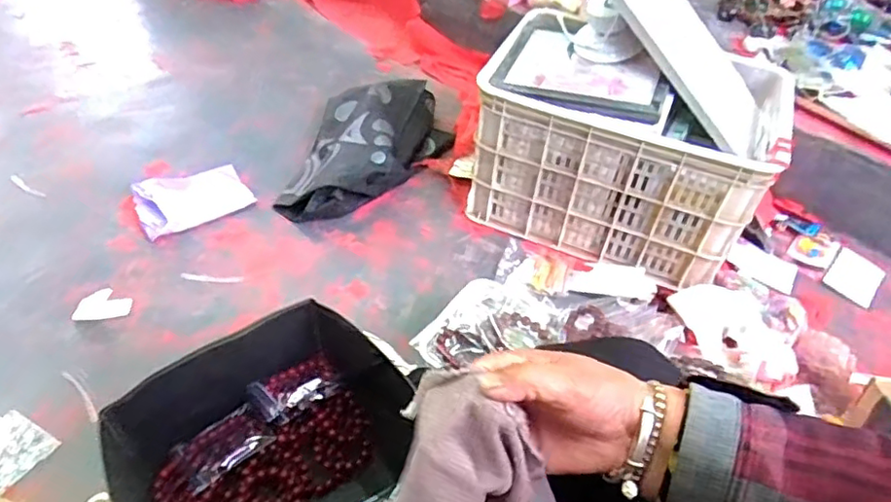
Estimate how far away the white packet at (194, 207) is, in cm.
119.6
